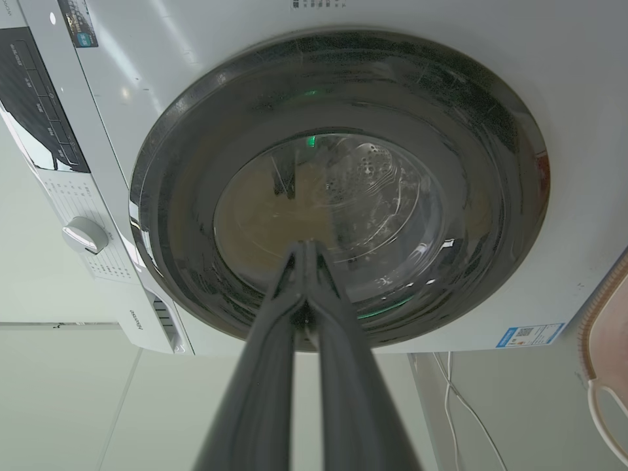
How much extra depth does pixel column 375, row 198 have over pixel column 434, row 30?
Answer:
About 16.0cm.
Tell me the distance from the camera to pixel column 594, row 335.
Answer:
About 43.1cm.
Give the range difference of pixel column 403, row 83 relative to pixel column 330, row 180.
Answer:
About -16.0cm.
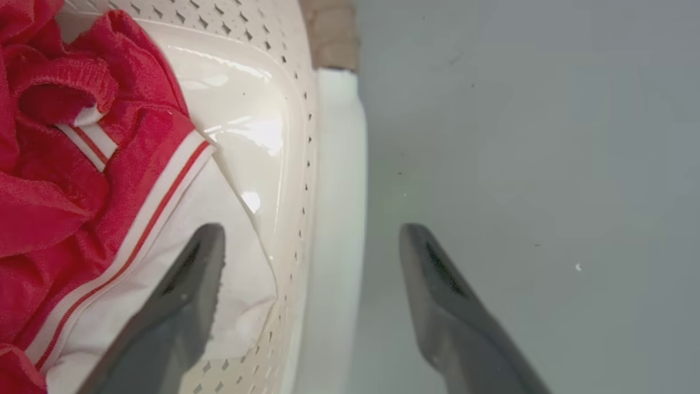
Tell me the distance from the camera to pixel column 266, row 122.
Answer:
About 25.0cm.
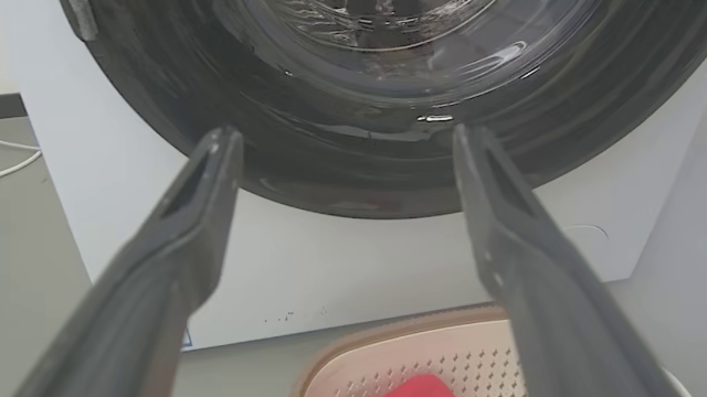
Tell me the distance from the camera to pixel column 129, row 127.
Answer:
About 42.9cm.
